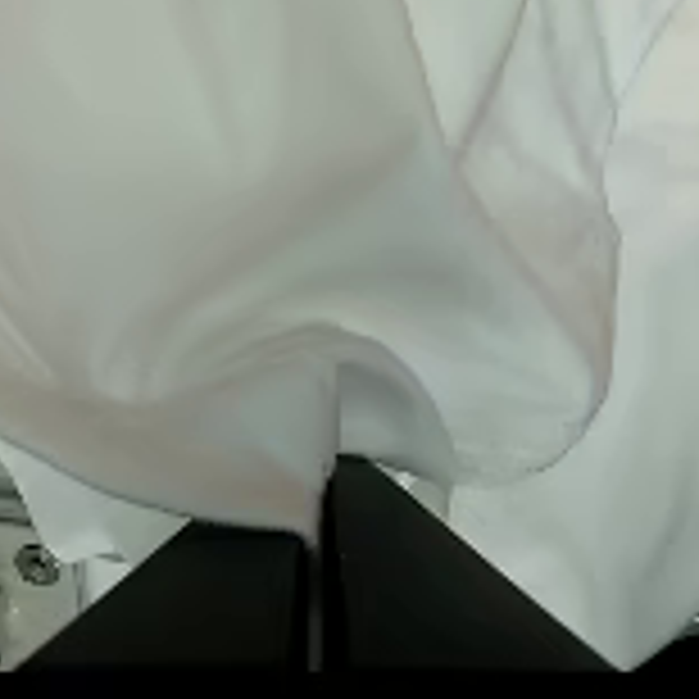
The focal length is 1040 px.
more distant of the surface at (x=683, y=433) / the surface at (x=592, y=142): the surface at (x=683, y=433)
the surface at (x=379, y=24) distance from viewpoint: 25.8 cm
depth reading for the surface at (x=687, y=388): 37.0 cm
